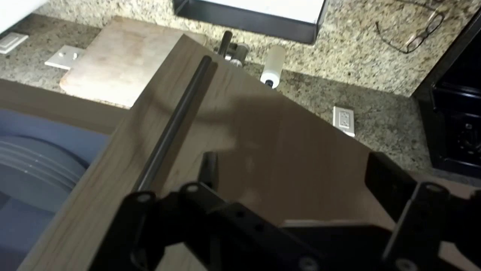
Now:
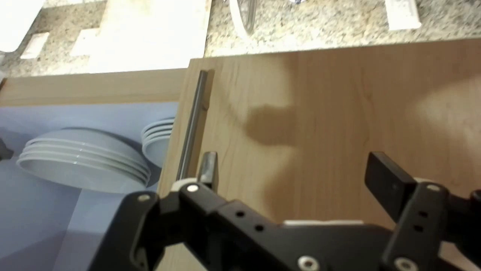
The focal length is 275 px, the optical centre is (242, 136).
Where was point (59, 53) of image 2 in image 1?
[33, 58]
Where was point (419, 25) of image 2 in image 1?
[353, 134]
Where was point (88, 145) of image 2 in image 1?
[45, 159]
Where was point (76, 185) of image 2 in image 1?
[6, 194]
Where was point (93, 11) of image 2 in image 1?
[82, 33]
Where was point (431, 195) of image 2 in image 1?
on the gripper
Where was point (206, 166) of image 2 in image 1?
on the gripper
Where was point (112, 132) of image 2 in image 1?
[71, 152]
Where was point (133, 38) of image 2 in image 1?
[116, 70]
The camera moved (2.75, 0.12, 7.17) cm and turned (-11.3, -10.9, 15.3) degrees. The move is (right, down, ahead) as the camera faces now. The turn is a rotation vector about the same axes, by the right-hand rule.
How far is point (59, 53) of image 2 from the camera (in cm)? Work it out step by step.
Same point in image 1: (33, 58)
Lens distortion: small
Without the rotation = (33, 58) rotated by (11.3, 10.9, -15.3) degrees = (79, 59)
Parallax in x = 79 - 59 = 20 px
Pixels from centre = 79 - 242 = -163 px
Depth = (focal length * move right - pixels from centre * move ahead) / parallax = (275 * 2.75 - (-163) * 7.17) / 20 = (756.25 - (-1168.71)) / 20 = 1924.96 / 20 = 96.2 cm
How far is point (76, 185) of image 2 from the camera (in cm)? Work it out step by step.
Same point in image 1: (6, 194)
Lens distortion: small
Without the rotation = (6, 194) rotated by (11.3, 10.9, -15.3) degrees = (104, 180)
Parallax in x = 104 - 76 = 28 px
Pixels from centre = 104 - 242 = -138 px
Depth = (focal length * move right - pixels from centre * move ahead) / parallax = (275 * 2.75 - (-138) * 7.17) / 28 = (756.25 - (-989.46)) / 28 = 1745.71 / 28 = 62.3 cm
